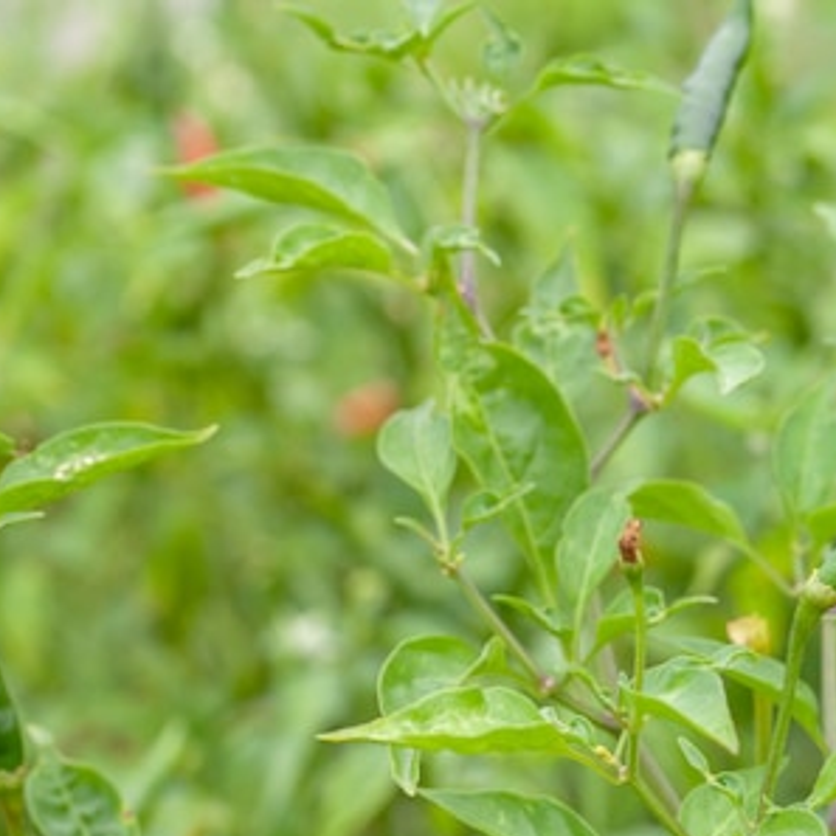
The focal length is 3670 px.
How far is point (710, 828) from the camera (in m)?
0.610
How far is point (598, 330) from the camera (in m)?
0.676
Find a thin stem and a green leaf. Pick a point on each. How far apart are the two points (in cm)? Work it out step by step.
Thin stem: at (786, 702), depth ≈ 58.8 cm
Green leaf: at (471, 724), depth ≈ 56.9 cm
Offset across the image ≈ 4.9 cm
Depth offset = 58.8 - 56.9 = 1.9 cm
Total distance = √(offset across the image² + depth offset²) = √(4.9² + 1.9²) = 5.3 cm
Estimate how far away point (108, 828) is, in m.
0.694
